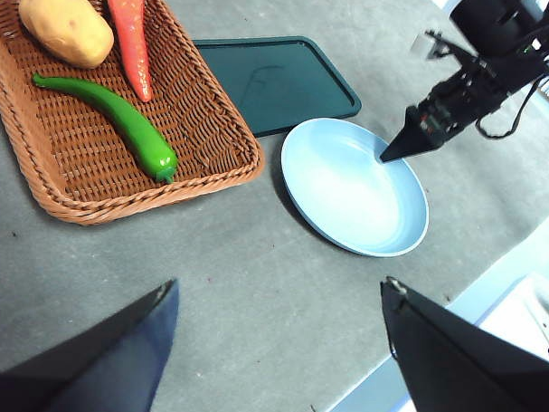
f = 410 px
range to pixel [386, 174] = 0.542 metres
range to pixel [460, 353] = 0.086 metres
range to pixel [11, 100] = 0.321 metres
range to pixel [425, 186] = 0.567 metres
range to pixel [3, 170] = 0.348 metres
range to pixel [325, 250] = 0.436 metres
